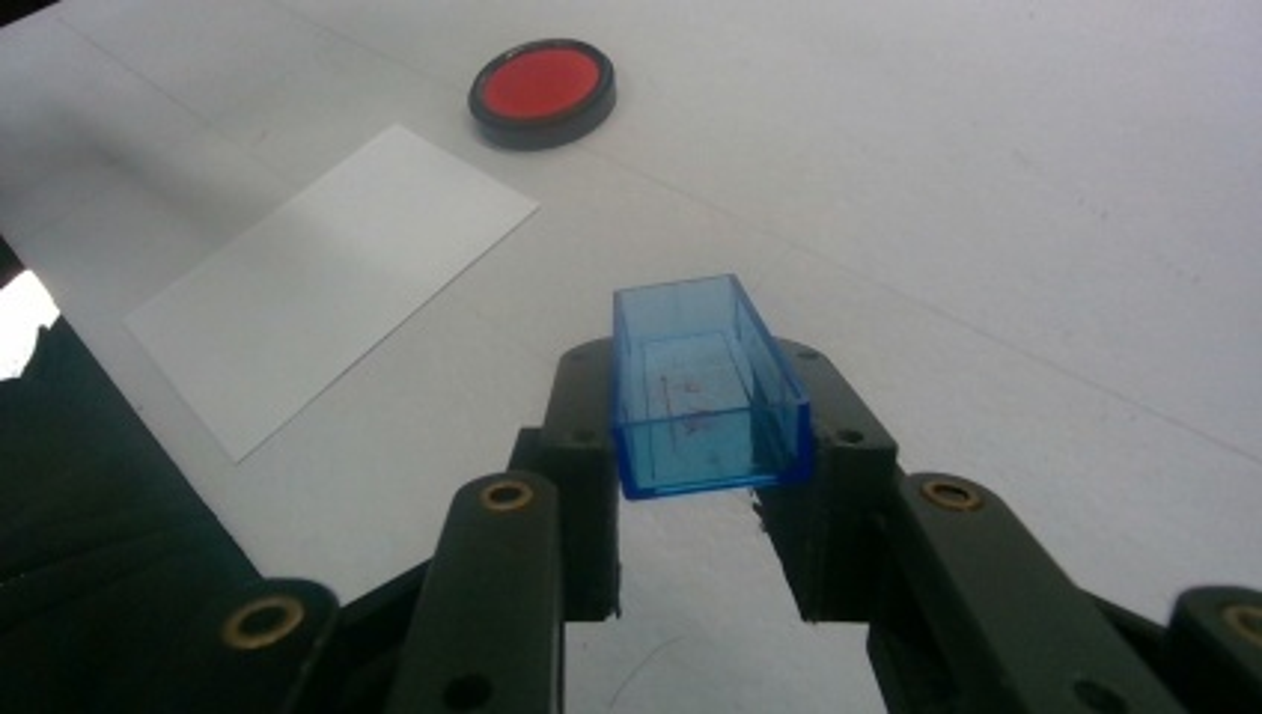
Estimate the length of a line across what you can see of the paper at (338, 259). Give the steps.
Physical size ≈ 14.6 cm
Opposite edges: (181, 391), (458, 160)
Apparent size = √((458 - 181)² + (391 - 160)²) = 361 px
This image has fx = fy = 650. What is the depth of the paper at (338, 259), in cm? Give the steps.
Depth = focal length × physical size / apparent size = 650 × 14.6 / 361 = 26.3 cm
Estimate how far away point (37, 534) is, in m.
0.208
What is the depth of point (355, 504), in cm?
20.4
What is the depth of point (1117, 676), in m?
0.047
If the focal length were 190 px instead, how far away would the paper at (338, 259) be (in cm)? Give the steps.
Depth = focal length × physical size / apparent size = 190 × 14.6 / 361 = 7.7 cm
